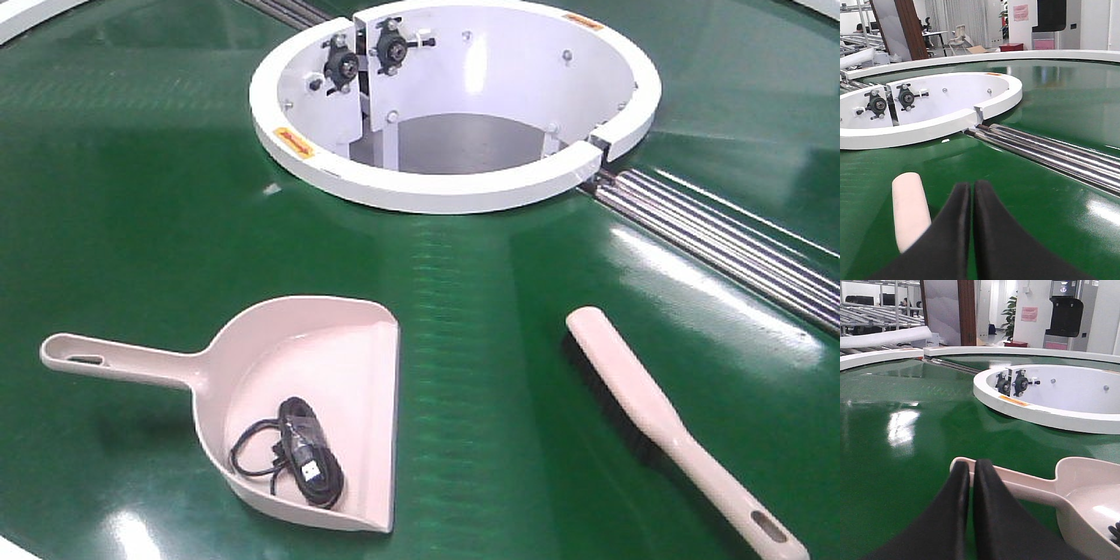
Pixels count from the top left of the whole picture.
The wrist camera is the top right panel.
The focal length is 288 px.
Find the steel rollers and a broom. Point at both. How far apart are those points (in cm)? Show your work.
Steel rollers: at (1063, 155), depth ≈ 51.5 cm
Broom: at (911, 210), depth ≈ 31.8 cm
Offset across the image ≈ 23.5 cm
Depth offset = 51.5 - 31.8 = 19.7 cm
Total distance = sqrt(offset across the image^2 + depth offset^2) = sqrt(23.5^2 + 19.7^2) = 30.7 cm
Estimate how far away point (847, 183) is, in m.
0.505
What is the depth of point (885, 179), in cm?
50.2
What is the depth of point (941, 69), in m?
1.566
